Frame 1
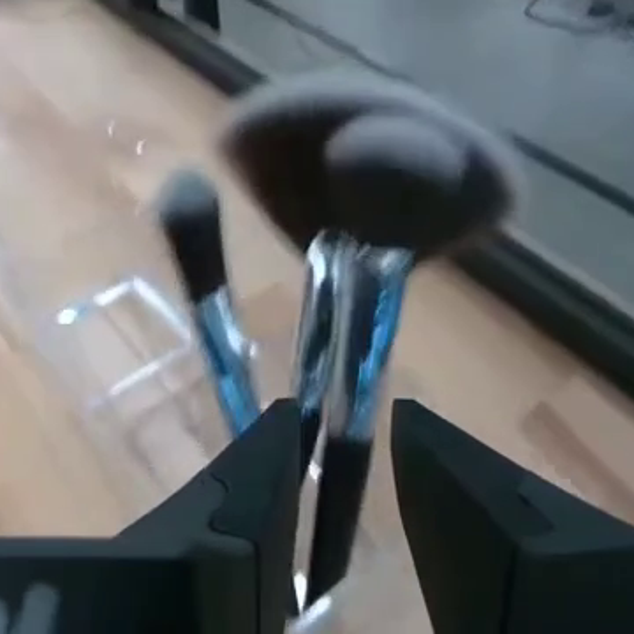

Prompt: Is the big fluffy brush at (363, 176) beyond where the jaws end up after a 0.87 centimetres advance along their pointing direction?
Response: yep

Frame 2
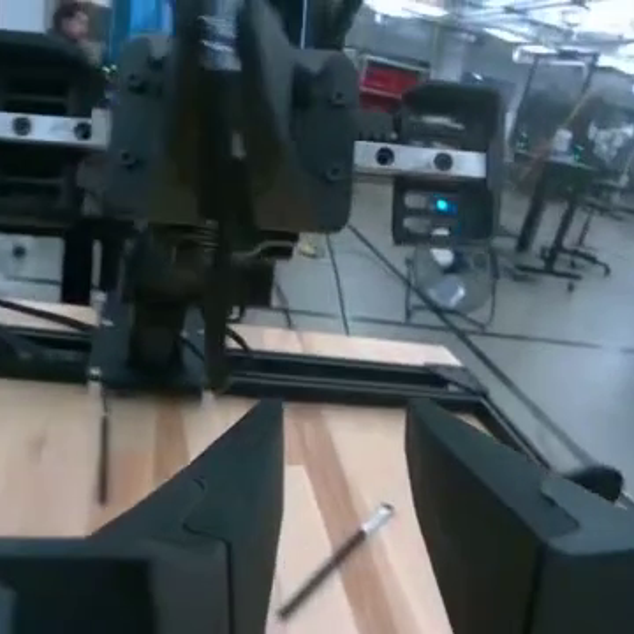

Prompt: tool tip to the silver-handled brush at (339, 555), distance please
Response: about 34 centimetres

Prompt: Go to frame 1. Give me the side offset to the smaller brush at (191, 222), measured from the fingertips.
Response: 3 centimetres left

